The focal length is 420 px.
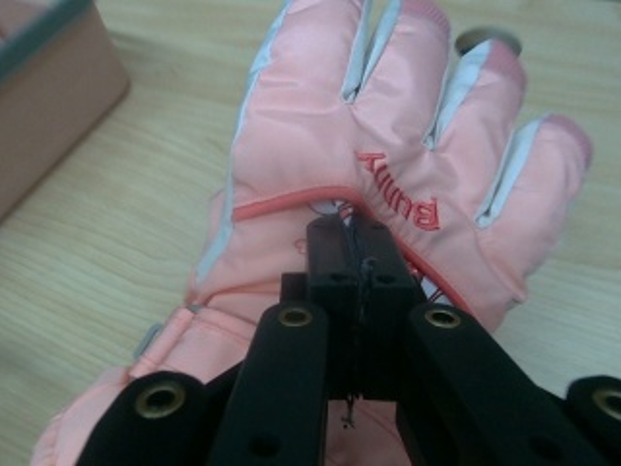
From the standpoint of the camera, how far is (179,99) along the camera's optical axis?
336mm

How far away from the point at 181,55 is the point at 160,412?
1.227 feet

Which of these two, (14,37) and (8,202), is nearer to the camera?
(14,37)

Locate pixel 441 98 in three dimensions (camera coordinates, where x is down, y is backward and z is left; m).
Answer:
(-0.049, -0.154, -0.048)

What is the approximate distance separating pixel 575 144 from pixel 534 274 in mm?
109

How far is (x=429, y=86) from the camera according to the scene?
0.466ft

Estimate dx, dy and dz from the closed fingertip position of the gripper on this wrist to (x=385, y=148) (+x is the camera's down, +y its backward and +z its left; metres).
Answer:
(-0.032, -0.016, -0.016)

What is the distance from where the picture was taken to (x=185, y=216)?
0.899 ft

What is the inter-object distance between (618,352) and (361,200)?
172mm

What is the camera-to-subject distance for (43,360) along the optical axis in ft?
0.758

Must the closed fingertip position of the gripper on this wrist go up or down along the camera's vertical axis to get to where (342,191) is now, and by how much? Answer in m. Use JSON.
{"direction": "up", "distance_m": 0.018}

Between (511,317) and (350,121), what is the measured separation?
15.0 cm

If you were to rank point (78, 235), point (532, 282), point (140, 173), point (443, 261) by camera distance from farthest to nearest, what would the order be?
point (140, 173) > point (78, 235) > point (532, 282) > point (443, 261)

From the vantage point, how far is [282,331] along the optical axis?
0.068 metres

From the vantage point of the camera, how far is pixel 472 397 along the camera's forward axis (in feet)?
0.178

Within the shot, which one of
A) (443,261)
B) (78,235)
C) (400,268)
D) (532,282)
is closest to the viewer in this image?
(400,268)

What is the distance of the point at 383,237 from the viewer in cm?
9.8

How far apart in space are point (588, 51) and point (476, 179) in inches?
10.46

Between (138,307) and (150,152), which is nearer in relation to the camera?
(138,307)

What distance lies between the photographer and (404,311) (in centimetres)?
7.9

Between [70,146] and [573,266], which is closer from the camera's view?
[573,266]

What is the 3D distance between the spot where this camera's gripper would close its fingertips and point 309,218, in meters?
0.018

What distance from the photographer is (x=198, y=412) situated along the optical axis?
0.054 metres

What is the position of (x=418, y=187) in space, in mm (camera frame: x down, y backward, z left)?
(-14, -135, -34)

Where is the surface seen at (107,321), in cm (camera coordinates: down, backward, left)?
(5.1, -24.0, 11.7)

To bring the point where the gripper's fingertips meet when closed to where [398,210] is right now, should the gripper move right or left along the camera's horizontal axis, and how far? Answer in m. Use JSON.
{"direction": "right", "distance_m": 0.021}

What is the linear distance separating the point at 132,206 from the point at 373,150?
209 mm
